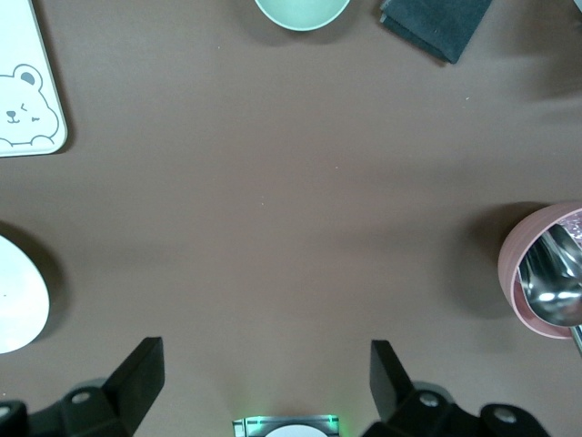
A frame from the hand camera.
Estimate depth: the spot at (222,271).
54.0 centimeters, roughly.
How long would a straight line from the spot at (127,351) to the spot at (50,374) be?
It comes to 14.6 centimeters.
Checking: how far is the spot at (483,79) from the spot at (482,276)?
The distance is about 29.1 centimeters.
